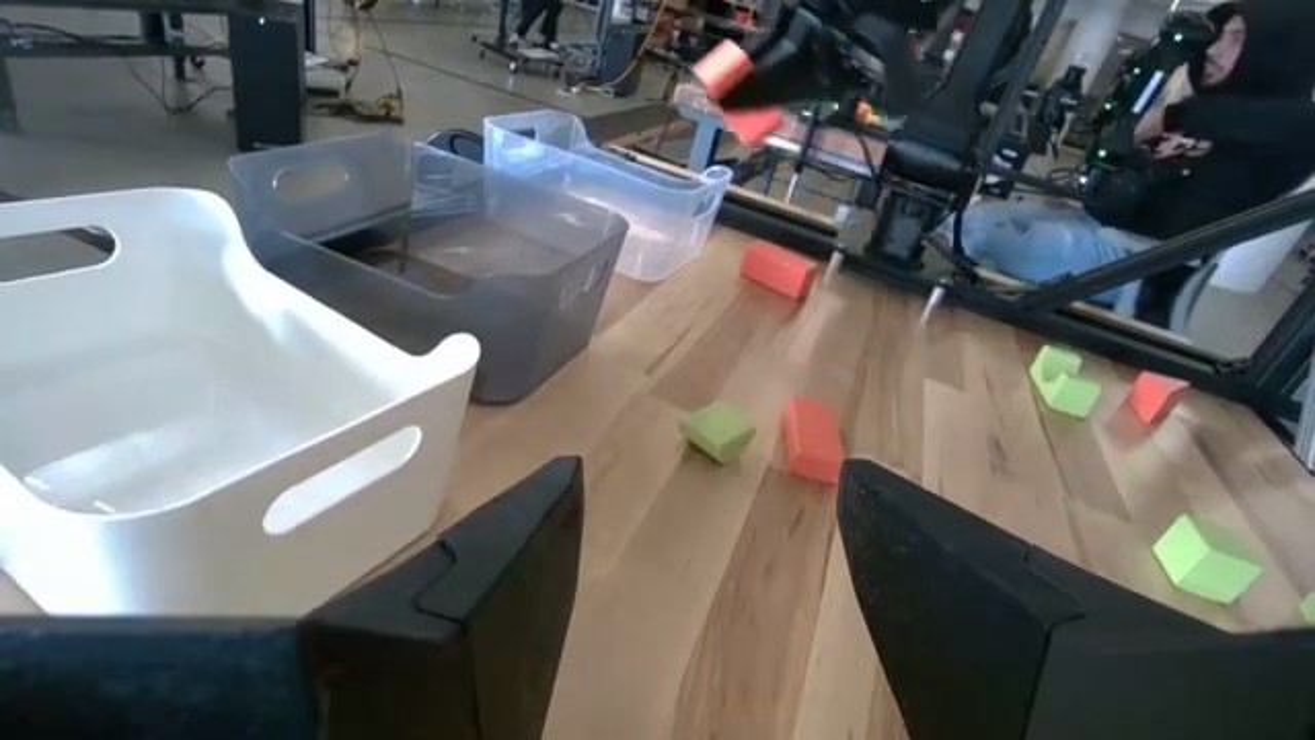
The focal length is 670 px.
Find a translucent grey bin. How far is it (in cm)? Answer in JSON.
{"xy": [436, 247], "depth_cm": 50.6}
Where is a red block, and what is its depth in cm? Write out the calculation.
Pixel: (810, 430)
Edges: (785, 440), (841, 440)
Apparent size = 841 − 785 = 56 px
Actual size ≈ 3.3 cm
Distance = focal length × actual size / apparent size = 670 × 3.3 / 56 = 39.5 cm
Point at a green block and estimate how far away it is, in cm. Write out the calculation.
Pixel: (1213, 568)
Edges: (1178, 587), (1231, 535)
Apparent size = √((1231 − 1178)² + (587 − 535)²) = 74 px
Actual size ≈ 4.3 cm
Distance = focal length × actual size / apparent size = 670 × 4.3 / 74 = 38.9 cm
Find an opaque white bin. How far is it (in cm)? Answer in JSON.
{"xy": [231, 432], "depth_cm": 29.7}
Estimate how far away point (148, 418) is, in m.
0.292
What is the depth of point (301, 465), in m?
0.187
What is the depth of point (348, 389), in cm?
30.8
